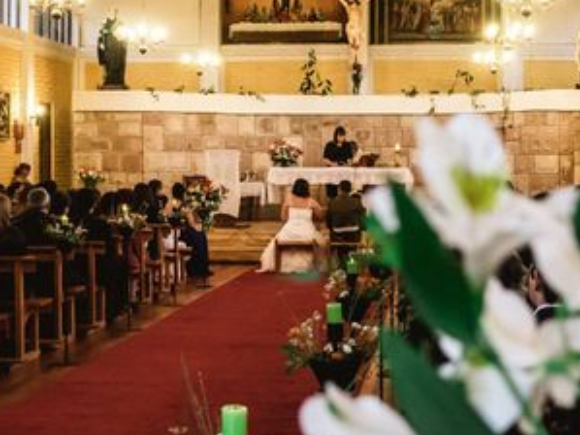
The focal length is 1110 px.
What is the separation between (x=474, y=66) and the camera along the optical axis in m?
21.0

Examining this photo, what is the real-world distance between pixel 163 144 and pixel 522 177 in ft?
20.2

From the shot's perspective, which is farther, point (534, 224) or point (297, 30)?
point (297, 30)

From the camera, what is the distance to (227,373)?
26.4 feet

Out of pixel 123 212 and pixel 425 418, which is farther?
pixel 123 212

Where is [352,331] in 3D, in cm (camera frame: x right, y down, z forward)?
(35, 64, 633)

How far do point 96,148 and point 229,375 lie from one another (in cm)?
1159

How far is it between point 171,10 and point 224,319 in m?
12.5

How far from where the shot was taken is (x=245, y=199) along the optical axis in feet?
62.5

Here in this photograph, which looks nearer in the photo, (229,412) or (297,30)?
(229,412)

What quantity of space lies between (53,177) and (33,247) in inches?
450

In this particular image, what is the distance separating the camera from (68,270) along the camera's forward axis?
9.54 meters

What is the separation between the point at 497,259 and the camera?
0.54 m

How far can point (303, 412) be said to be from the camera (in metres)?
0.55

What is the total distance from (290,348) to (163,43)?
17306 millimetres

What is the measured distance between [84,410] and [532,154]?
13.2 meters

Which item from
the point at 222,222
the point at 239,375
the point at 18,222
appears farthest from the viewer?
the point at 222,222

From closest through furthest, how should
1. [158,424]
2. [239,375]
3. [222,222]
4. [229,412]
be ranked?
[229,412] → [158,424] → [239,375] → [222,222]

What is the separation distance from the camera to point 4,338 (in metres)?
8.85

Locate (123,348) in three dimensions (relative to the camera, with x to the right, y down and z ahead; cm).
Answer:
(-134, 105, 907)

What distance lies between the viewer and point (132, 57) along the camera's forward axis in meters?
22.0

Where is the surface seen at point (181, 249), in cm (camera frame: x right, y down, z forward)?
(-127, 37, 1311)

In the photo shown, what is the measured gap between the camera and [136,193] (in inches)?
465
